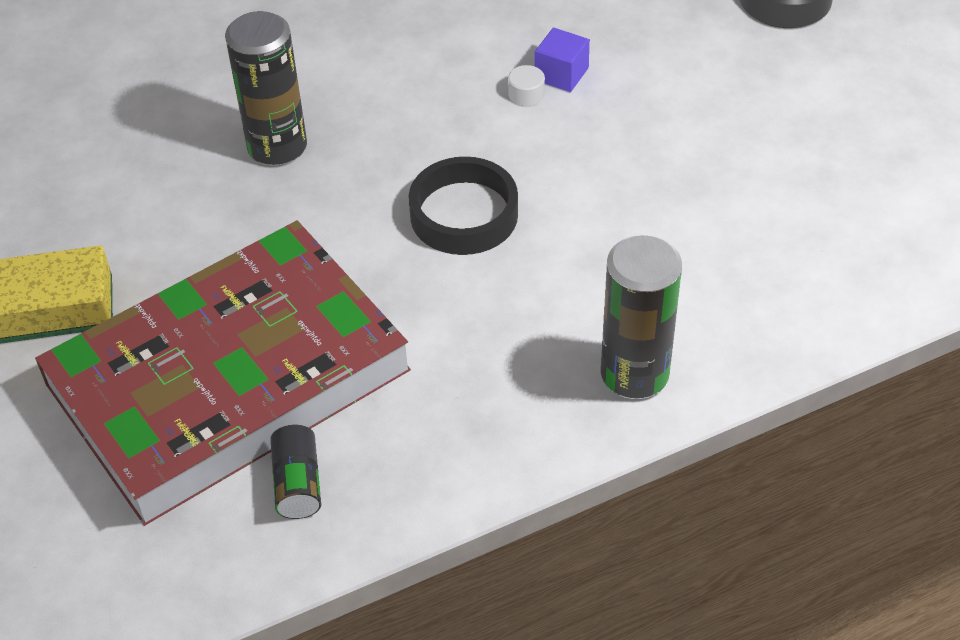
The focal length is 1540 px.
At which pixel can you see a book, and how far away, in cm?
(222, 368), 115.6 cm

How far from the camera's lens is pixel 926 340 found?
1202 millimetres

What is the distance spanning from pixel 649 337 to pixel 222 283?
13.48 inches

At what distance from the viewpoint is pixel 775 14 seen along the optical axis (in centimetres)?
142.9

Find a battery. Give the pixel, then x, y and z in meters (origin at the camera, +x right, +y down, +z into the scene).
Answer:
(295, 472), at (-0.132, 0.109, 1.098)

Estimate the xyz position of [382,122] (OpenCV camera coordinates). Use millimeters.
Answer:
(-87, -176, 1375)

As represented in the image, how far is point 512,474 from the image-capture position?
113.2 centimetres

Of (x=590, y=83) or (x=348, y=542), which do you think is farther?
(x=590, y=83)

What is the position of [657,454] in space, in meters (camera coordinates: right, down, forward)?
(0.132, 0.100, 1.140)

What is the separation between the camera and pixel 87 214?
1.311m

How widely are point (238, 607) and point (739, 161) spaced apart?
1.906ft

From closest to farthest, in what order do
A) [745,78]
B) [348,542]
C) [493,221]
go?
[348,542] → [493,221] → [745,78]

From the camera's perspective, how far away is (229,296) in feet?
3.943

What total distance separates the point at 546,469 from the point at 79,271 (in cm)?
40.5

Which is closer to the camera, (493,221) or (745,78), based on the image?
(493,221)

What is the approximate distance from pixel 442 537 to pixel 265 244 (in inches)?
11.58

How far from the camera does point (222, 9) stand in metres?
1.481

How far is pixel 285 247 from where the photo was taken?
123.3 centimetres

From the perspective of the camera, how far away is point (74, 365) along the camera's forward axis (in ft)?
3.812
